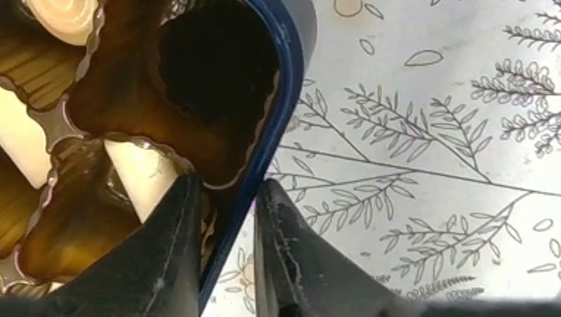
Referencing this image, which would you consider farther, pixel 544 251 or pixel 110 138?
pixel 544 251

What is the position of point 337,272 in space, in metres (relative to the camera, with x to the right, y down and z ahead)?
(0.008, 0.016, 0.091)

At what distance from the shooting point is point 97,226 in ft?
0.586

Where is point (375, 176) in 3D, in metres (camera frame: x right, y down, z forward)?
(0.031, 0.006, 0.213)

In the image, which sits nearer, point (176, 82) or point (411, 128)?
point (176, 82)

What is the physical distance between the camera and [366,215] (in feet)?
0.714

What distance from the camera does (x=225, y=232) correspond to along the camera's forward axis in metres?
0.144

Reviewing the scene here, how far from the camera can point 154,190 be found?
16.0 cm

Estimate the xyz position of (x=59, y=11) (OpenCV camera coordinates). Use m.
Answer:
(-0.055, -0.036, 0.151)

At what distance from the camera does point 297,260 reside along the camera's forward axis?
0.312 ft

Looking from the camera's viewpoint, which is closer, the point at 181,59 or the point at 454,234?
the point at 181,59

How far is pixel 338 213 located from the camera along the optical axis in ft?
0.715

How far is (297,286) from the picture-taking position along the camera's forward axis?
0.085m

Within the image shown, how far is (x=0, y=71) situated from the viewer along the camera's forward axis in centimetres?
15.9

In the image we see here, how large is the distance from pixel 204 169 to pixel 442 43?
9.2 centimetres

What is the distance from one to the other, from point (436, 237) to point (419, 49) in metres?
0.064

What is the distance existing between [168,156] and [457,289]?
12.5 cm

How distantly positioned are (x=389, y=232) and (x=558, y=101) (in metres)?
0.068

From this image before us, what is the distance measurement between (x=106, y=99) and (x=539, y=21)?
0.430ft

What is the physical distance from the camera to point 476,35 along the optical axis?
0.197 metres

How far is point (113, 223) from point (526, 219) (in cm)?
13.4
